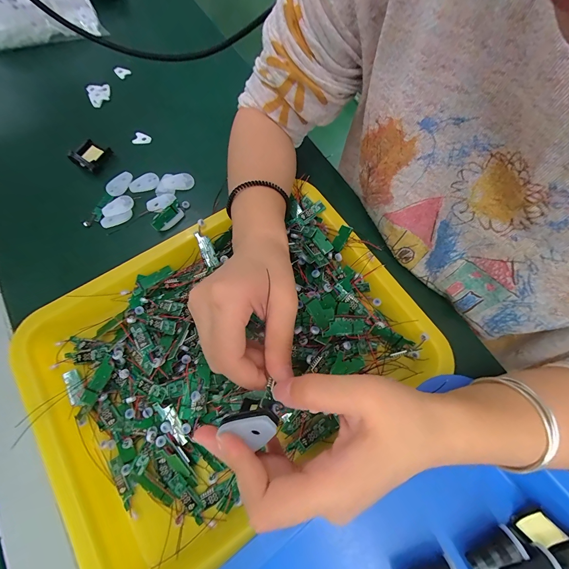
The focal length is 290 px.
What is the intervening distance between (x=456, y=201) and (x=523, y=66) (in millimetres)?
90

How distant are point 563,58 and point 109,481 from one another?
0.407 meters

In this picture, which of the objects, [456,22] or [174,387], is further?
[174,387]

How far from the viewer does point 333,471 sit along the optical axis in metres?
0.130

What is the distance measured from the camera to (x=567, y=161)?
15.7 cm

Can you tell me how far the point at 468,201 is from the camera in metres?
0.222

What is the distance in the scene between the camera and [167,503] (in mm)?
237

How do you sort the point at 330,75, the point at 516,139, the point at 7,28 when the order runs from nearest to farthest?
the point at 516,139 → the point at 330,75 → the point at 7,28

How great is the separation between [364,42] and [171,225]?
250 mm

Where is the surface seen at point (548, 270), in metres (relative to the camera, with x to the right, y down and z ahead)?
(0.188, -0.010, 0.204)

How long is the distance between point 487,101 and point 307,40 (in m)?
0.137

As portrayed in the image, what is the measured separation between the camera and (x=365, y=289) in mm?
292

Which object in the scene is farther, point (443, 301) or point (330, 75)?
point (443, 301)

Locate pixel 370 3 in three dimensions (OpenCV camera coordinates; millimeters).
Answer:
(56, -183, 187)

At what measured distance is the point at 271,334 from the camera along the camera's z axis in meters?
0.180

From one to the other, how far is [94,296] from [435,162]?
32.4 centimetres

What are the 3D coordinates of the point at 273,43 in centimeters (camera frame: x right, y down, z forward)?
(-0.9, -19.7, 23.4)

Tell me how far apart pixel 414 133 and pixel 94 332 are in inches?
13.16

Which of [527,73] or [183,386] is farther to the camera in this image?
[183,386]

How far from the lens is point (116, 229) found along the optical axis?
329 millimetres

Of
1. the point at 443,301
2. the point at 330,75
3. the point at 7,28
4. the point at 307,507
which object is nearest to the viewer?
the point at 307,507

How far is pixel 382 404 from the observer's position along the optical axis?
142mm

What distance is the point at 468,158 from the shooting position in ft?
0.670
